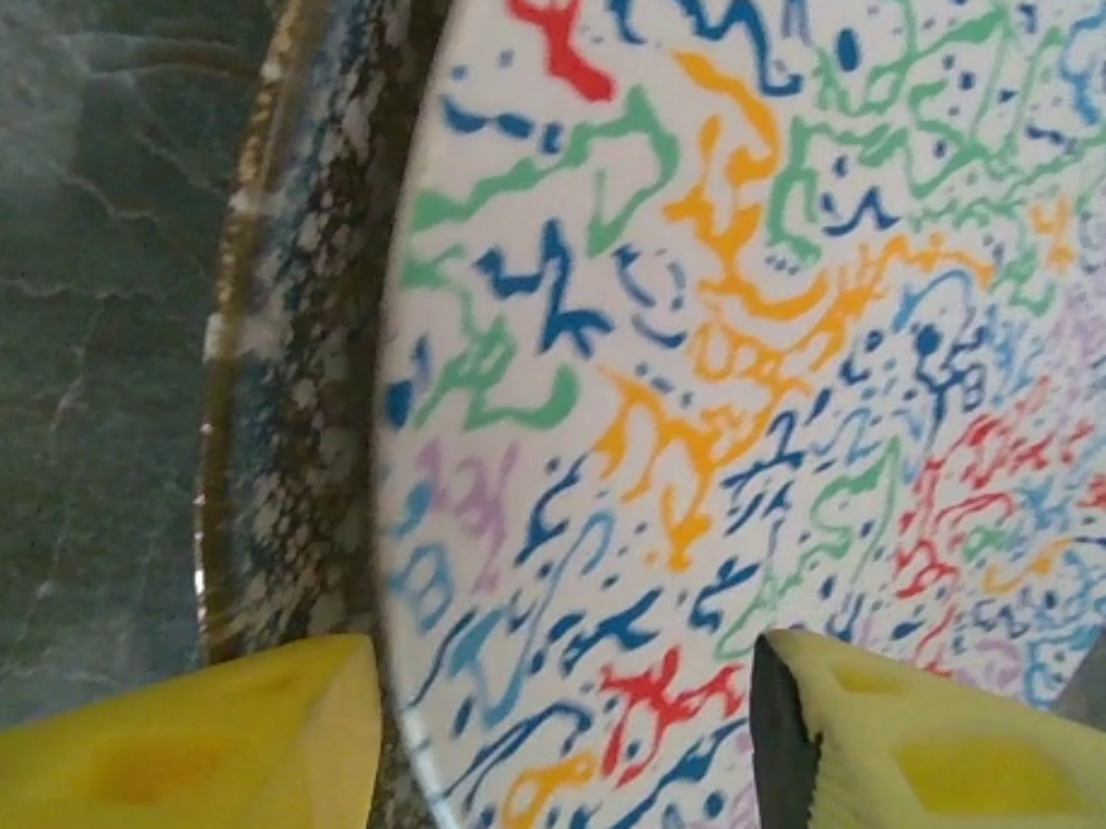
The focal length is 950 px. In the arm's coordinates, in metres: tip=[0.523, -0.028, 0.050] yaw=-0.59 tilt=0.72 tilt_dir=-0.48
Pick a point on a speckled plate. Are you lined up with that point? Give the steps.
Speckled plate: pixel (871, 100)
Where the gripper would land if lowered straight down: (455, 605)
Offset right in the image ≈ 0.074 m
Offset up in the image ≈ 0.047 m
Image right, in the arm's axes = (cos(yaw), sin(yaw)) = (cos(-0.59), sin(-0.59)) = (0.831, -0.556)
Image up, in the arm's axes = (-sin(yaw), cos(yaw)) = (0.556, 0.831)
Move = offset right × image right + offset up × image up = 0.074 × (0.831, -0.556) + 0.047 × (0.556, 0.831) = (0.088, -0.002) m
Target = tip + move = (0.523, -0.028) + (0.088, -0.002) = (0.611, -0.030) m
Length of the move = √(0.088² + (-0.002)²) = 0.088 m
Lined up (within 0.02 m)? 0.088 ≥ 0.02, so no
